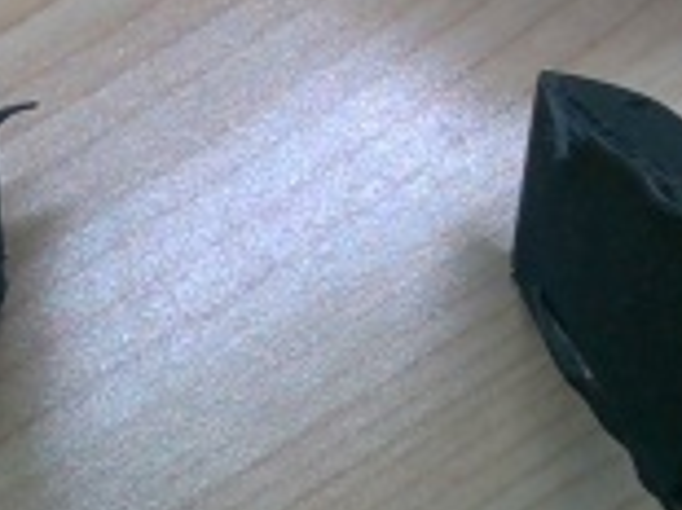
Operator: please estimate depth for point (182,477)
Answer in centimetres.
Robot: 9.9 cm
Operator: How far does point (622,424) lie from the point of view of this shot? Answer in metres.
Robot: 0.086 m
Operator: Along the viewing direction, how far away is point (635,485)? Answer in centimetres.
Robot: 10.6 cm
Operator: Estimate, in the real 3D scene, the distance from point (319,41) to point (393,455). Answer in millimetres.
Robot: 51 mm
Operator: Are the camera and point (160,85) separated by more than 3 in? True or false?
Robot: True
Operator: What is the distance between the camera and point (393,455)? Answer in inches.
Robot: 4.1 in
